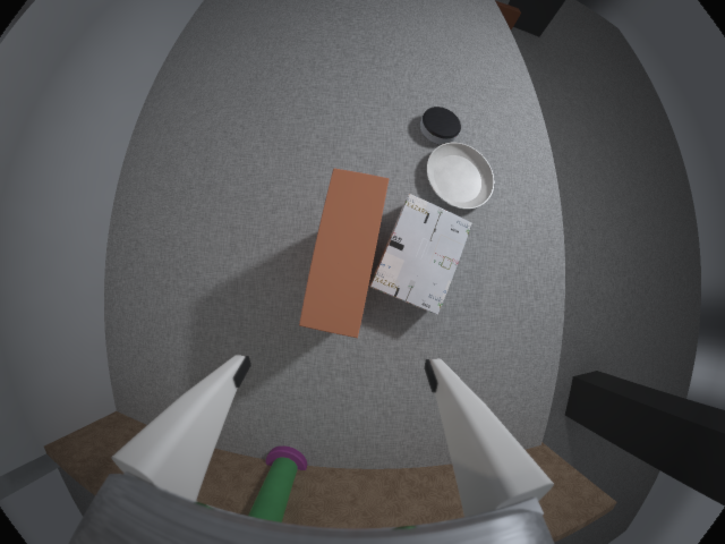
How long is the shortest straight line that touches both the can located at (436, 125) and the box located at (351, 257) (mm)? 220
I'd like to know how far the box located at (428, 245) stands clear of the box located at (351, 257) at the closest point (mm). 9
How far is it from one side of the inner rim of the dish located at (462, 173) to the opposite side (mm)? 142
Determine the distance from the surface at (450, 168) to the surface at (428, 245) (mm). 198
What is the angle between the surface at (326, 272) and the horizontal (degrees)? 0
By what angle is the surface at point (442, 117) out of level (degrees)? 0
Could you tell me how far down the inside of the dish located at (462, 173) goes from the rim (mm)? 22
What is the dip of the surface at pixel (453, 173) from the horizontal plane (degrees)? 0
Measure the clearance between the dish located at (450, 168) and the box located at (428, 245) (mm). 32
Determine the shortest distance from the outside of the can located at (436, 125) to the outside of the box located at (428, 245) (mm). 158
